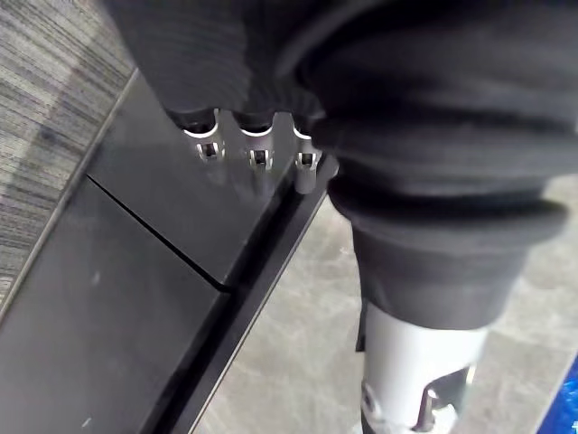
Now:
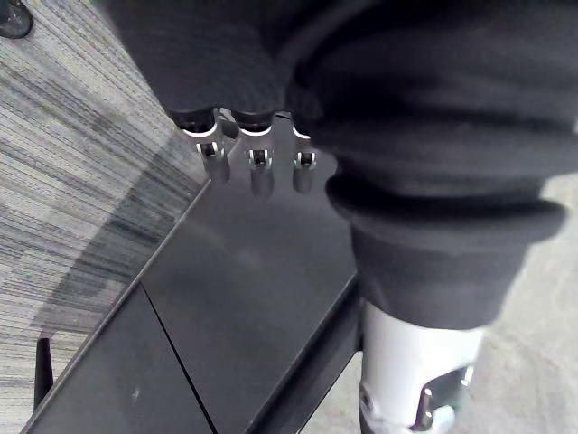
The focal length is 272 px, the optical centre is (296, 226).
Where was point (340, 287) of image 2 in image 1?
hidden
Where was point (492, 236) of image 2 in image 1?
on the gripper
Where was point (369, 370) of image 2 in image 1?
on the gripper
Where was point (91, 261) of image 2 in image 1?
[28, 188]
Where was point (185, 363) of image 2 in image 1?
[155, 224]
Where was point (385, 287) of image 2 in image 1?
on the gripper
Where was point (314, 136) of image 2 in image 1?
on the gripper
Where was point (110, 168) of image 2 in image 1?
[30, 60]
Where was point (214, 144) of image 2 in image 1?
on the gripper
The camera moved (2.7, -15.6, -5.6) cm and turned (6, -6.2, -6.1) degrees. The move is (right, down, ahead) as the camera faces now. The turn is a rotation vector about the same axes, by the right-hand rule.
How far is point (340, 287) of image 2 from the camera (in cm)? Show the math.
In image 1: hidden, so can't triangulate
Depth: about 27.0 cm
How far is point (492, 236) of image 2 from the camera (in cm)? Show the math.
In image 1: it moves with the camera, so can't triangulate
Depth: about 4.5 cm
